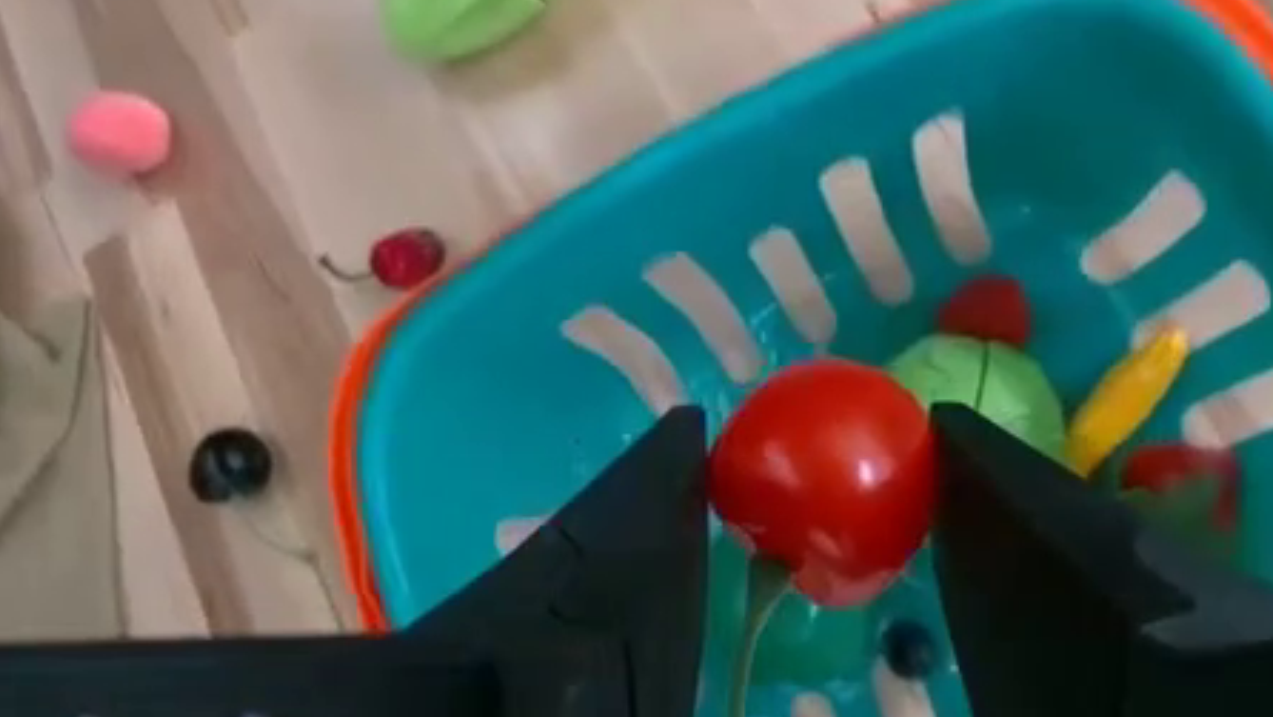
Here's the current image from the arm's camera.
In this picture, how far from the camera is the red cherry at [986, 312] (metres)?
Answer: 0.258 metres
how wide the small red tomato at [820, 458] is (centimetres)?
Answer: 2.3 centimetres
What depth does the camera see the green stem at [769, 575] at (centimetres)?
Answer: 10.0 centimetres
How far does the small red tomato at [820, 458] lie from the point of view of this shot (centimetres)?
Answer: 9.5 centimetres
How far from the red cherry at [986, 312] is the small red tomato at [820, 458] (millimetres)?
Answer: 175 millimetres
